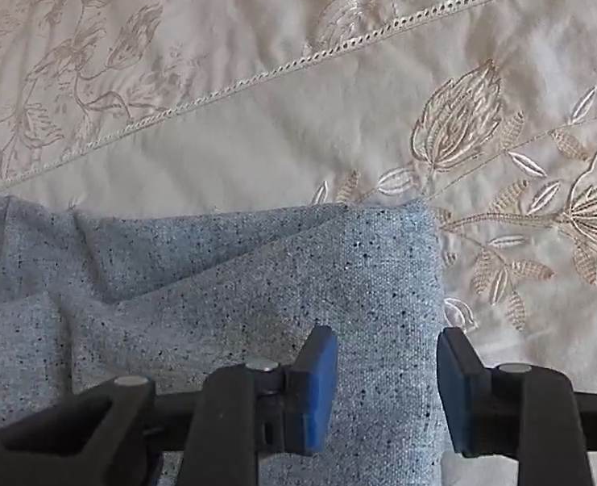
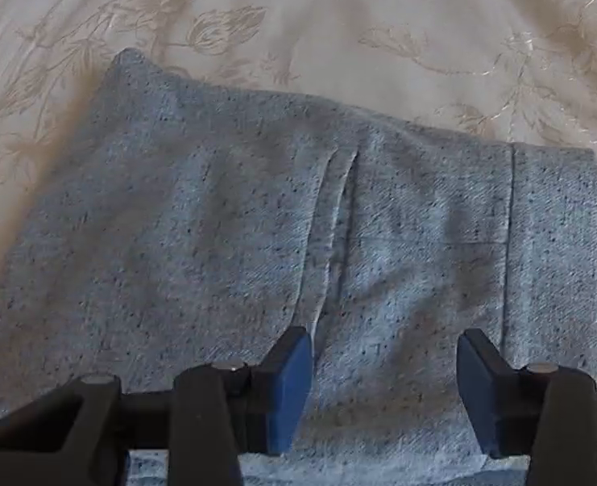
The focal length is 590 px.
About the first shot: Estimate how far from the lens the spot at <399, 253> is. The camera is separated from the spot at <399, 253> by 240 mm.
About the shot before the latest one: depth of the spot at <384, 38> In camera coordinates, the spot at <384, 38> has a depth of 309 mm.
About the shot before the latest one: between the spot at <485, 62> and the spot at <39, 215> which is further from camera Comparing the spot at <485, 62> with the spot at <39, 215>, the object at greater depth is the spot at <39, 215>.
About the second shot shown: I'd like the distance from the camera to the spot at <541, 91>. The spot at <541, 91> appears at a camera distance of 343 mm.
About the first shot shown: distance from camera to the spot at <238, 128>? The camera is separated from the spot at <238, 128> by 335 mm.
